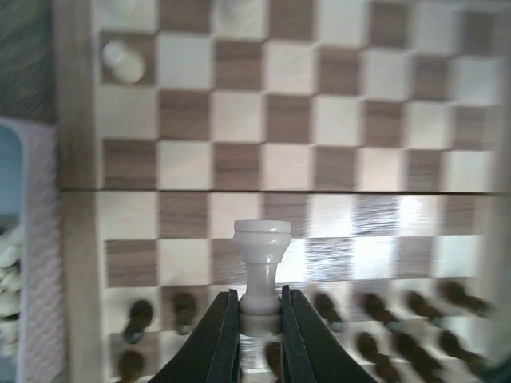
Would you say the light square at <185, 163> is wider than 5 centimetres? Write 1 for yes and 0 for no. 0
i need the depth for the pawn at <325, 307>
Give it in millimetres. 196
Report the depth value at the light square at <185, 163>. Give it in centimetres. 18.3
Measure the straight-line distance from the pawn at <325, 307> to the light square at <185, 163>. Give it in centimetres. 12.4
